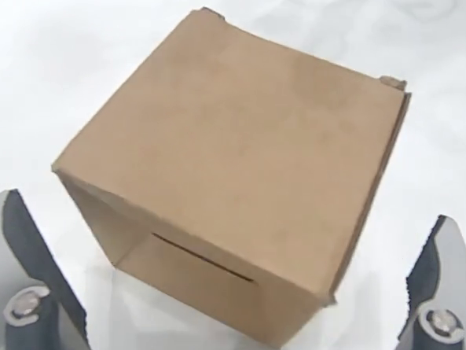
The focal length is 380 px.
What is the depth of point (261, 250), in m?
0.09
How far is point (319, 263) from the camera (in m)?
0.09
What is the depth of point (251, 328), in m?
0.14
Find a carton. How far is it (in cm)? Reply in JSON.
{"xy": [240, 187], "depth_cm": 9.6}
